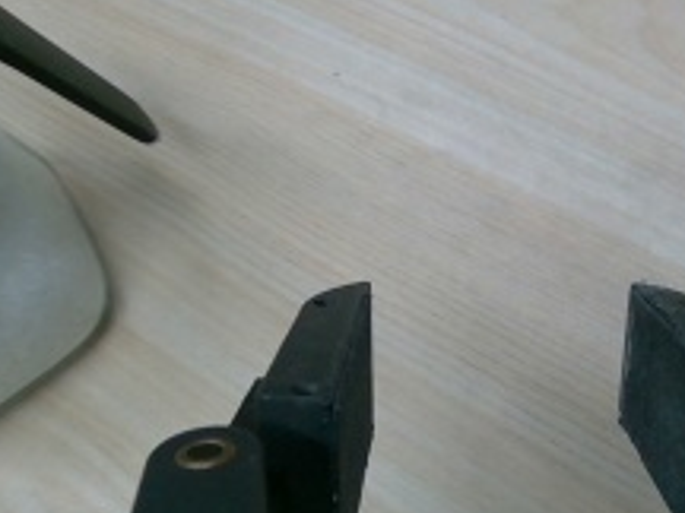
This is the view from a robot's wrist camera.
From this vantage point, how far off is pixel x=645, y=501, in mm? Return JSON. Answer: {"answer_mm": 135}
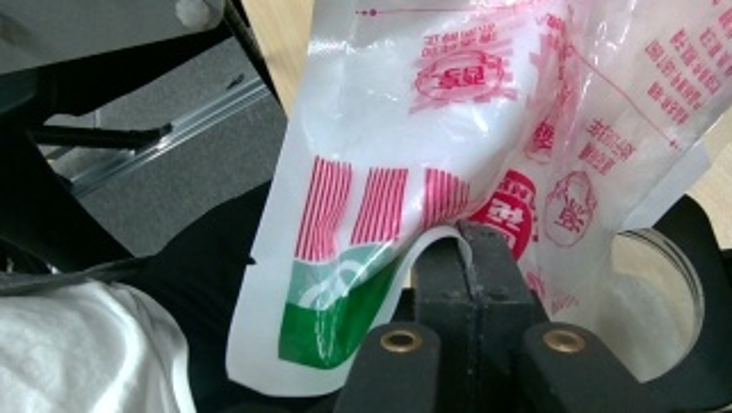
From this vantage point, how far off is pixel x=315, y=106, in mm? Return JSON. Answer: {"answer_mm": 138}
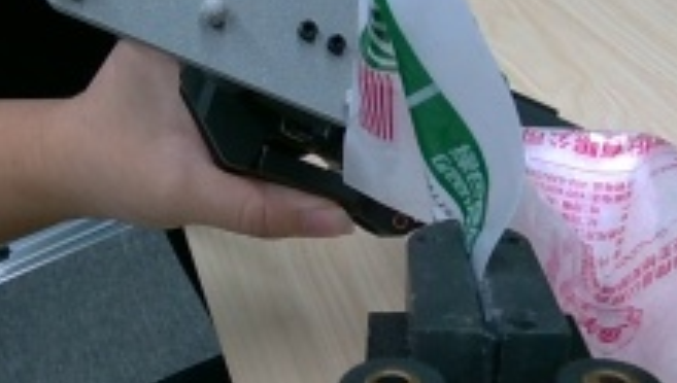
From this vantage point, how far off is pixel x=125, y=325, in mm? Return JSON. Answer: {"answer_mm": 1195}
